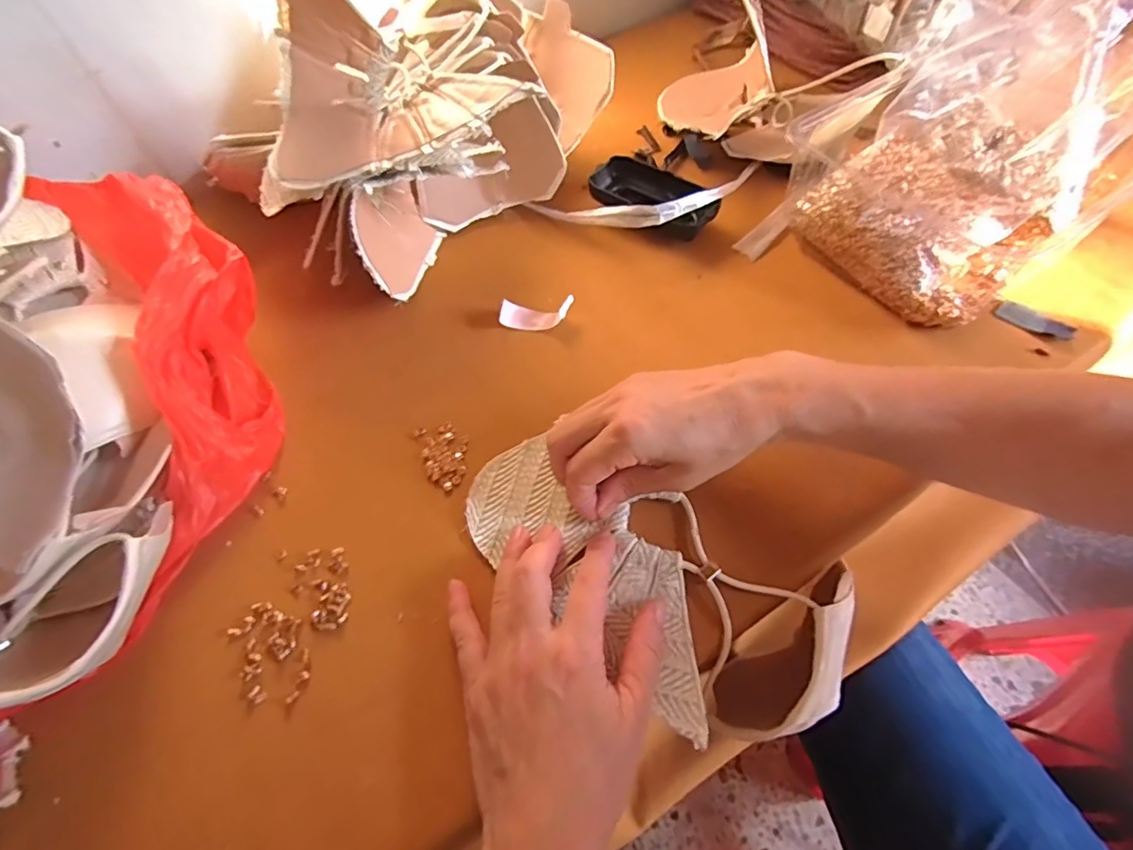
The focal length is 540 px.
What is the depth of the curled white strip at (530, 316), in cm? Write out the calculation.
Opposite edges: (498, 313), (570, 307)
Physical size ≈ 5.5 cm
Size in the image = √((570 - 498)² + (313 - 307)²) = 72 px
Distance from the camera = focal length · physical size / size in the image = 540 · 5.5 / 72 = 41.2 cm
